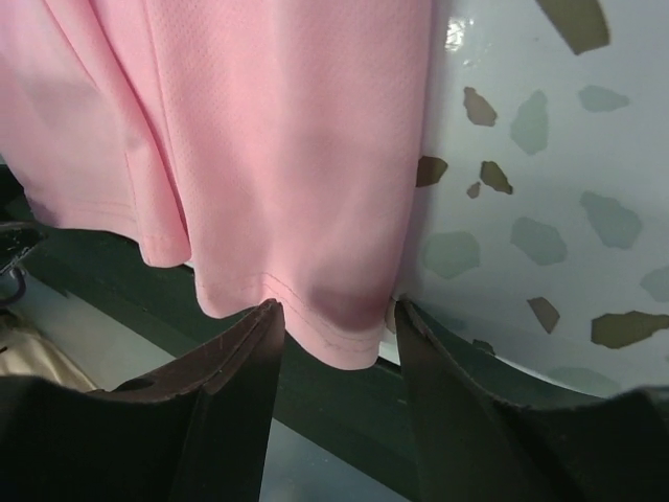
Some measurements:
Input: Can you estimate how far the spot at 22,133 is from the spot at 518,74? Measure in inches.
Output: Around 9.5 inches, point to point.
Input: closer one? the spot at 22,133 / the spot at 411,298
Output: Should be the spot at 411,298.
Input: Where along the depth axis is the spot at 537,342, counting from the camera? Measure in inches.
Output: Roughly 4.9 inches.
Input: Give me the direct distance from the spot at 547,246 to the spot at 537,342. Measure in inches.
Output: approx 1.4 inches
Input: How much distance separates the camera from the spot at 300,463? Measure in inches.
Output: 12.1 inches.
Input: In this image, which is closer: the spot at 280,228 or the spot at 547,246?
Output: The spot at 547,246.
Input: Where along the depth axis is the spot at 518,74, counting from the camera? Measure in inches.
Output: The camera is 3.4 inches from the spot at 518,74.
